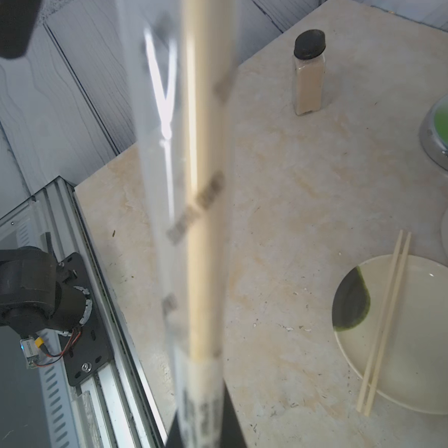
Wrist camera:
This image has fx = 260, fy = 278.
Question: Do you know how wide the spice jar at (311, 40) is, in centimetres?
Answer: 4.2 cm.

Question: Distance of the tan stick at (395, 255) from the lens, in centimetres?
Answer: 30.3 cm.

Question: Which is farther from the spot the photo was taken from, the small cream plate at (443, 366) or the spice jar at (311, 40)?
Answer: The spice jar.

